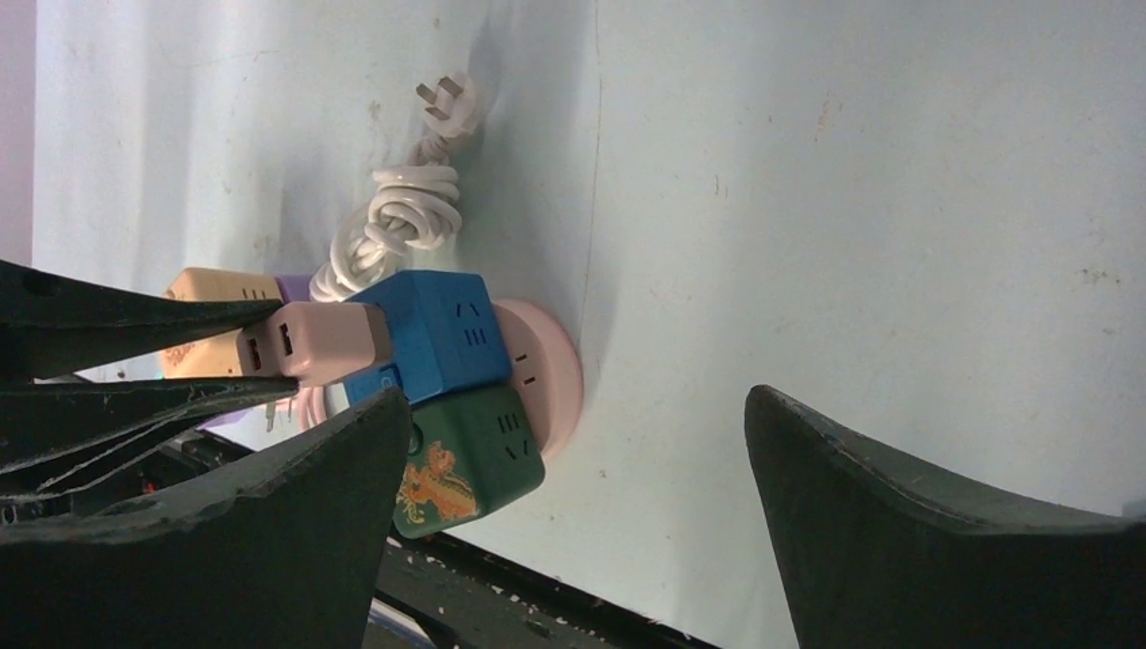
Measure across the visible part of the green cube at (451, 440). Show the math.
Physical span ~ 5.5 cm
Edge pixels: (437, 397), (476, 517)
Span in the image = sqrt((476 - 437)**2 + (517 - 397)**2) = 126 px
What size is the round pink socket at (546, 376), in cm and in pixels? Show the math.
Physical span ~ 8.4 cm
Edge pixels: (529, 302), (563, 449)
Span in the image = sqrt((563 - 529)**2 + (449 - 302)**2) = 151 px
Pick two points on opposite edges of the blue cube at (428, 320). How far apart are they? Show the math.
Physical span ~ 6.0 cm
Edge pixels: (428, 271), (428, 398)
Span in the image = 398 - 271 = 127 px
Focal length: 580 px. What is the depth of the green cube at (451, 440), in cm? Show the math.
Distance from the camera = focal length * physical span / span in the image = 580 * 5.5 / 126 = 25.3 cm
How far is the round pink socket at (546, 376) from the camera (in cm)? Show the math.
Distance from the camera = focal length * physical span / span in the image = 580 * 8.4 / 151 = 32.3 cm
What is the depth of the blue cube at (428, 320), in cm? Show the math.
Distance from the camera = focal length * physical span / span in the image = 580 * 6.0 / 127 = 27.4 cm
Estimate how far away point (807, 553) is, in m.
0.11
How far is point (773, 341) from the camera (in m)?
0.28
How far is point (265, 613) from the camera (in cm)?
8.2
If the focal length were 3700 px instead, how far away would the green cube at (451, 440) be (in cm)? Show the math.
Distance from the camera = focal length * physical span / span in the image = 3700 * 5.5 / 126 = 161.5 cm
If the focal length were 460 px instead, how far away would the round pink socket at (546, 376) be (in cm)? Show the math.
Distance from the camera = focal length * physical span / span in the image = 460 * 8.4 / 151 = 25.6 cm
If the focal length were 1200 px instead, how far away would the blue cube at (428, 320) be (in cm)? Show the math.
Distance from the camera = focal length * physical span / span in the image = 1200 * 6.0 / 127 = 56.7 cm
